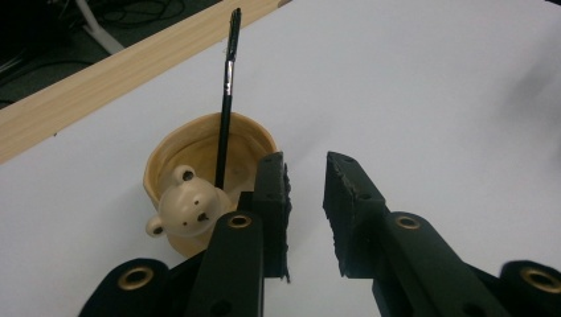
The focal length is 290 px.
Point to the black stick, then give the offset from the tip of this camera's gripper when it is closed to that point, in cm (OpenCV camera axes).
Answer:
(228, 93), offset (-4.2, -4.8, 6.3)

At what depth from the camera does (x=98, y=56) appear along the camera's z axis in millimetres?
1344

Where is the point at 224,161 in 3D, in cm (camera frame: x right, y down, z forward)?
(-3.7, 0.2, 18.6)

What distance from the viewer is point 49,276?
204 mm

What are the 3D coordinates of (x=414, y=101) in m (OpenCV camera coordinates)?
(0.141, -0.061, 0.301)

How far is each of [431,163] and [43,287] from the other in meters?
0.323

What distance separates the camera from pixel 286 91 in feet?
0.994

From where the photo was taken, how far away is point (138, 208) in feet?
0.763

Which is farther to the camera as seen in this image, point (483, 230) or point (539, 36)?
point (539, 36)

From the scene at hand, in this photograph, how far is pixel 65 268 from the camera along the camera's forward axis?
0.207 metres

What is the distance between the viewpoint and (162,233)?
0.431ft

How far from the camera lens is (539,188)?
0.251m

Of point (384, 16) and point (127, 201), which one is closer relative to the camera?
point (127, 201)

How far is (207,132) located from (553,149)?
32.0cm

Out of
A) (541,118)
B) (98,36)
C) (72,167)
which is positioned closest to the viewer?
(72,167)

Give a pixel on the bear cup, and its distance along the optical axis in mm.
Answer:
(199, 192), 129 mm

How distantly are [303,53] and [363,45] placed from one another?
0.246 feet

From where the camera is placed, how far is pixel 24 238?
21.9 cm

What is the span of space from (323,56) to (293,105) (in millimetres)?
85
